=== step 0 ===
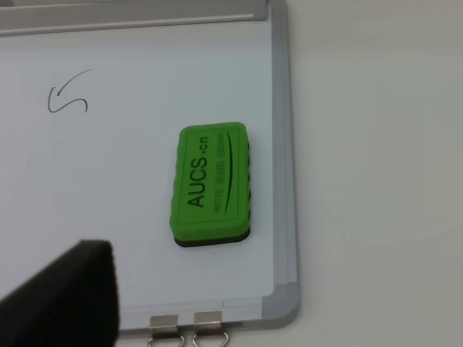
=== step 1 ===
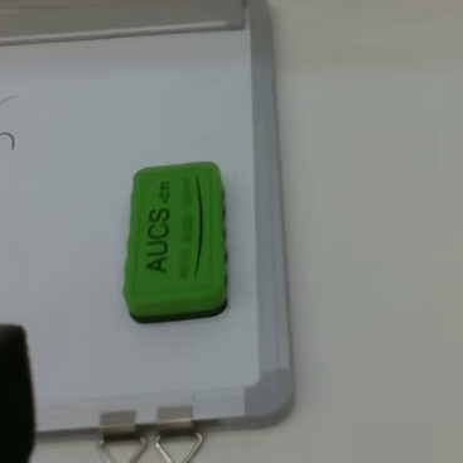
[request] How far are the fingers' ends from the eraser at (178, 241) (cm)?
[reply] 34.0
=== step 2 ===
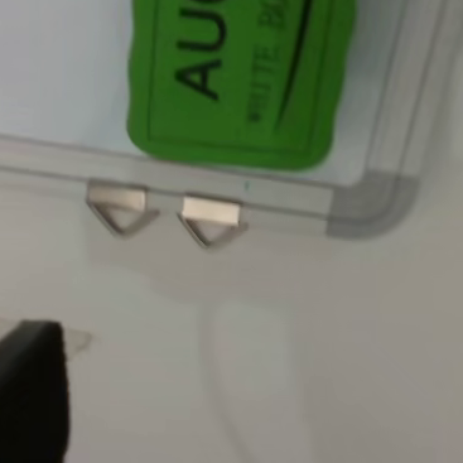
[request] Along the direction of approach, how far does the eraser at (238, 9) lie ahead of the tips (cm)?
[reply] 10.1
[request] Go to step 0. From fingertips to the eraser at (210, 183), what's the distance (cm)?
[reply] 34.2
